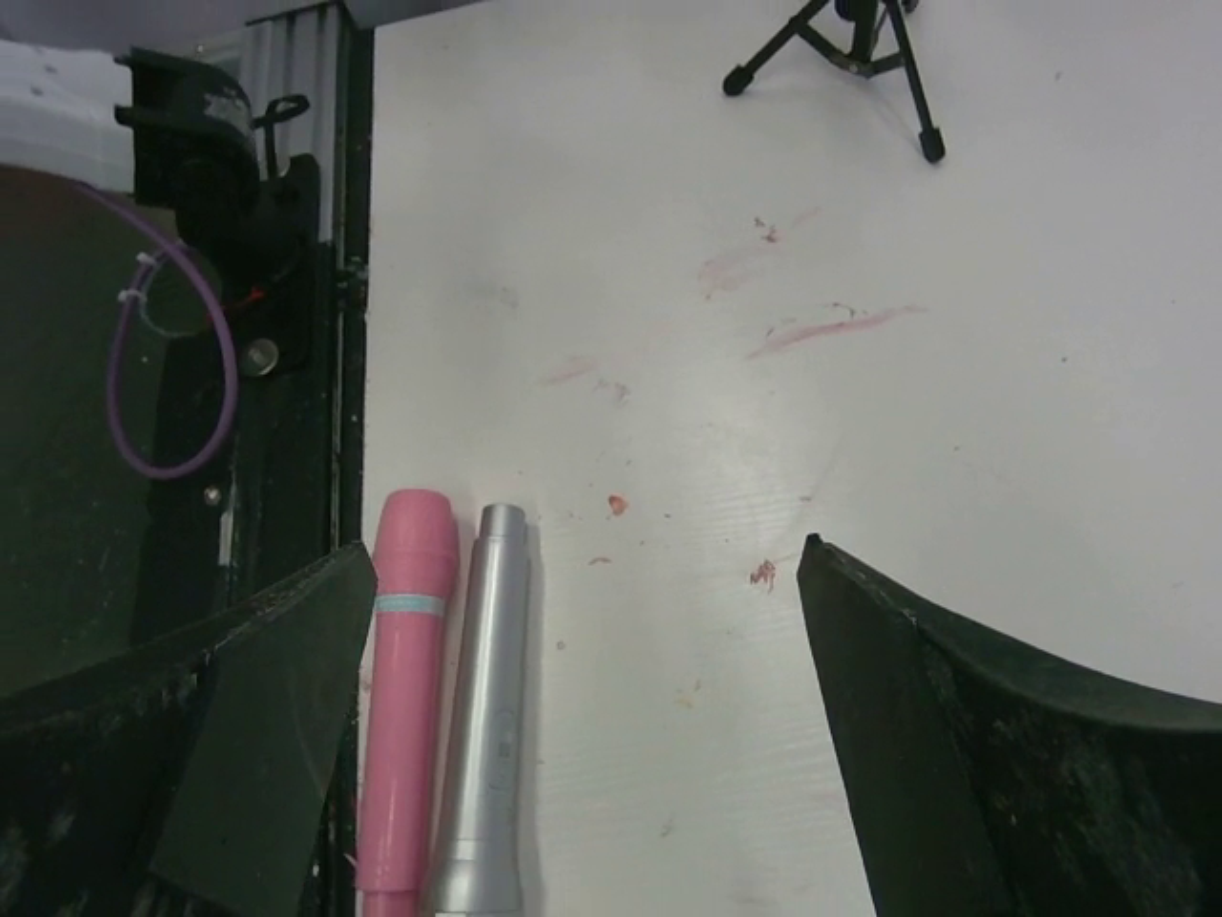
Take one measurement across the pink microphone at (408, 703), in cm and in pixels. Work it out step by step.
Actual size: about 3.4 cm
Edges: (371, 701), (437, 705)
Size in the image = sqrt((437 - 371)^2 + (705 - 701)^2) = 66 px
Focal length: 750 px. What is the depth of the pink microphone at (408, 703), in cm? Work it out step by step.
Distance = focal length * actual size / size in the image = 750 * 3.4 / 66 = 38.6 cm
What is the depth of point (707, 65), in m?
0.57
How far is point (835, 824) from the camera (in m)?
0.36
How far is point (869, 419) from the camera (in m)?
0.43
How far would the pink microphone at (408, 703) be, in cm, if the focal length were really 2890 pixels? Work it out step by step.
Distance = focal length * actual size / size in the image = 2890 * 3.4 / 66 = 148.9 cm
